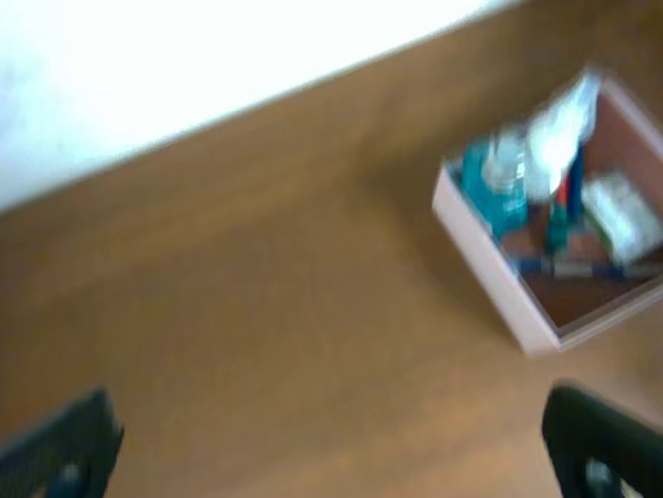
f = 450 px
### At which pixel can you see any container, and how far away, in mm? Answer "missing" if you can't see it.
(x=499, y=299), 459 millimetres

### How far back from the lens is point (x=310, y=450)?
461 millimetres

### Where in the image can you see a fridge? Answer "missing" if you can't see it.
missing

